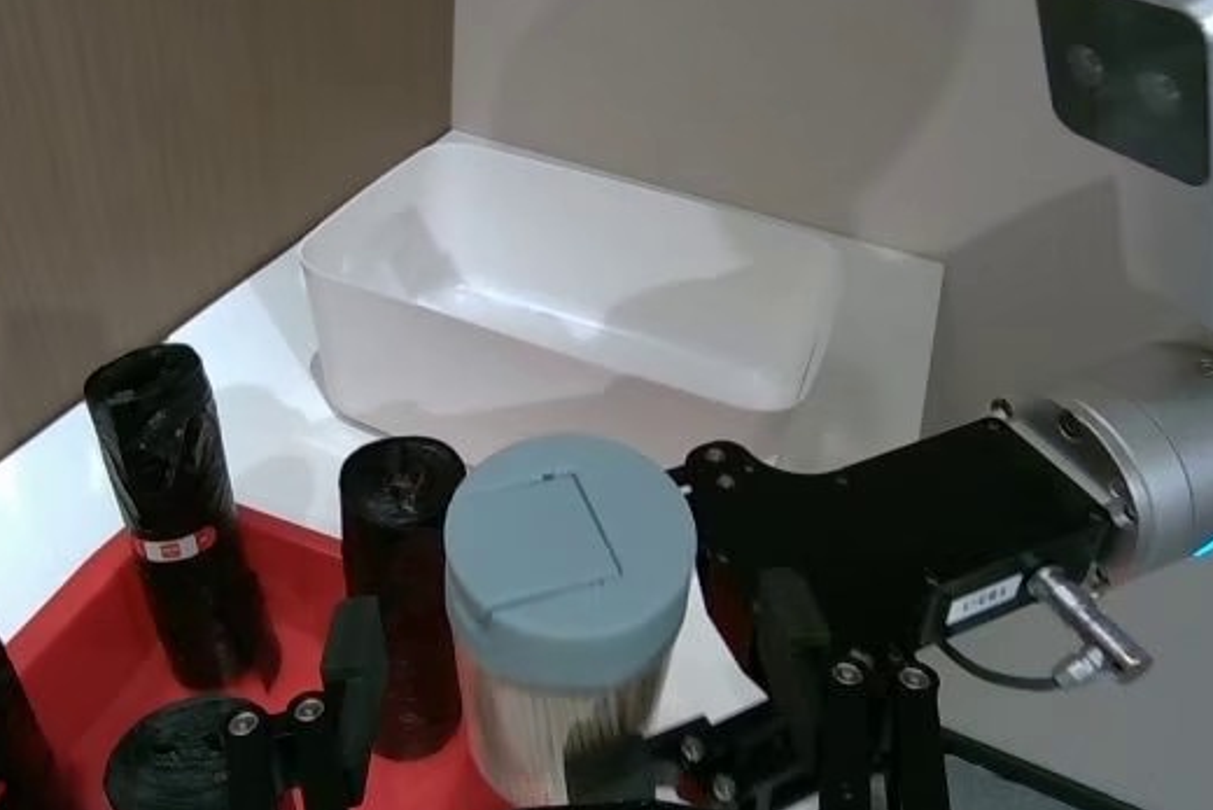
Prompt: How wide is the grey-blue lid, so I know how far to open the claw?
Options: 5cm | 2cm
Response: 5cm

Prompt: Out of the grey-blue lid and the white box, which is closer in?
Options: the white box | the grey-blue lid
Response: the grey-blue lid

